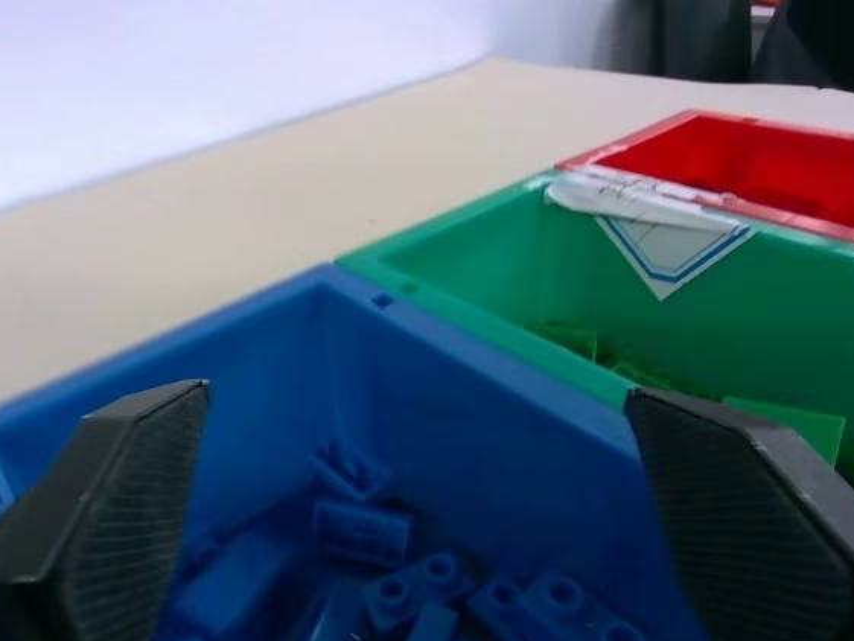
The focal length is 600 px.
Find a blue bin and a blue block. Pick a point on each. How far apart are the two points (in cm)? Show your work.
Blue bin: pixel (332, 376), depth ≈ 20.7 cm
Blue block: pixel (366, 533), depth ≈ 19.3 cm
Offset in the image plane ≈ 5.2 cm
Depth offset = 20.7 - 19.3 = 1.4 cm
Distance = √(offset in the image plane² + depth offset²) = √(5.2² + 1.4²) = 5.4 cm
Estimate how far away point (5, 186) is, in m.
0.479
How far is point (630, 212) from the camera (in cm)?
22.9
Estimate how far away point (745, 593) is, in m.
0.069
